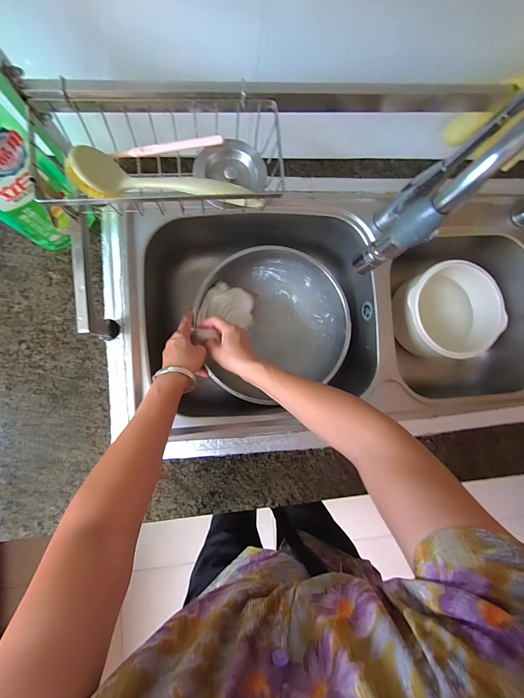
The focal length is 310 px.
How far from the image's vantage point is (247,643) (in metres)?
0.241

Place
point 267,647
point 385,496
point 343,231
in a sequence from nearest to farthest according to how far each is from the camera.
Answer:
point 267,647, point 385,496, point 343,231

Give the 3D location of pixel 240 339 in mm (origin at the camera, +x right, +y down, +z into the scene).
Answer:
(-36, -16, 503)

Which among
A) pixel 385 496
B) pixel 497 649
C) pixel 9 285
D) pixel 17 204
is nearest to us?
pixel 497 649

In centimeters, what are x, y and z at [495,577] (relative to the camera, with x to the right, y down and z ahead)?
(14.7, 14.4, 19.6)

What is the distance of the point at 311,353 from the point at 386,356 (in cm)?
15.5

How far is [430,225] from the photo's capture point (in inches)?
9.51

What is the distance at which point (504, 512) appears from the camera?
161.2cm

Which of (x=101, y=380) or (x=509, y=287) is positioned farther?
(x=509, y=287)

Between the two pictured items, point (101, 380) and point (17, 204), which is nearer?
point (17, 204)

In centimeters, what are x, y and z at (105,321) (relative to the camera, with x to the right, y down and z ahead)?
(-24.0, -4.2, 47.7)

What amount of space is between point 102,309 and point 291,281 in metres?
0.363

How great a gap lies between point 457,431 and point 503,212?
16.93 inches

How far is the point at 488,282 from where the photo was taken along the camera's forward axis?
2.009 feet

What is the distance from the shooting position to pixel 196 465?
1.619 ft

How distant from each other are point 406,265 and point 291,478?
0.574 meters

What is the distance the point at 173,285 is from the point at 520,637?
645 mm

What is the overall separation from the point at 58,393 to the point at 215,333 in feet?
0.856

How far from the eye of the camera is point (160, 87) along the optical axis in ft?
1.139

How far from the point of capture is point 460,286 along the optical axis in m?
0.673

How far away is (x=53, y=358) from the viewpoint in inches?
18.76

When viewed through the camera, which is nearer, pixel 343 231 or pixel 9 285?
pixel 9 285

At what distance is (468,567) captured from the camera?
210mm
